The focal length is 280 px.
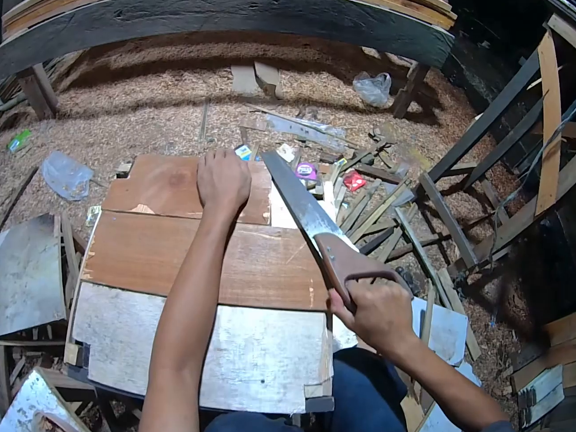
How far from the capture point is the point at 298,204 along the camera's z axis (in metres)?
0.445

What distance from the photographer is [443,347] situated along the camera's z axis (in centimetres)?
68.0

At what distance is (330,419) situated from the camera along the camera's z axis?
0.328 meters

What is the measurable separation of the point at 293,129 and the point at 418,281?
2.491ft

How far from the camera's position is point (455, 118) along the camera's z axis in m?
1.429

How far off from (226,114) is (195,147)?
0.221m

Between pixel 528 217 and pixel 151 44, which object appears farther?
pixel 151 44

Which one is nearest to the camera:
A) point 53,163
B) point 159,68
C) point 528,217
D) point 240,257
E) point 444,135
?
point 240,257

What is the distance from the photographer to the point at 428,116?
4.376ft

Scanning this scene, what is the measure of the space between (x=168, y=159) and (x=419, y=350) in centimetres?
50.1

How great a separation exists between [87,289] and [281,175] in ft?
1.232

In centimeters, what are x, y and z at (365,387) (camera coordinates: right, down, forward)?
(11.0, 24.7, 32.9)

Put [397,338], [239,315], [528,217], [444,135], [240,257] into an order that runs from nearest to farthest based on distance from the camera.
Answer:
[397,338]
[239,315]
[240,257]
[528,217]
[444,135]

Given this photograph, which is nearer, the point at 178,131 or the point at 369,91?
the point at 178,131

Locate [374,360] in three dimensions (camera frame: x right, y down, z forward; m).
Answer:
(0.137, 0.229, 0.378)

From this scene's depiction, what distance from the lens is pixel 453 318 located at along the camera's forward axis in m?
0.731

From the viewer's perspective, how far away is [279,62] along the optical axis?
1.171 m

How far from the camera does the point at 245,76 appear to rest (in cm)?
112.3

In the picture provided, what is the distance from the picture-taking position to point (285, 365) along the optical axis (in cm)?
32.2

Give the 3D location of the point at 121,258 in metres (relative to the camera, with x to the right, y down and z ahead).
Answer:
(-0.250, 0.061, 0.354)

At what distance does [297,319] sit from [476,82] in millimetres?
2985

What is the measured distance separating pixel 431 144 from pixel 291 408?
1.313 m

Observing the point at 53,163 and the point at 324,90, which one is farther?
the point at 324,90
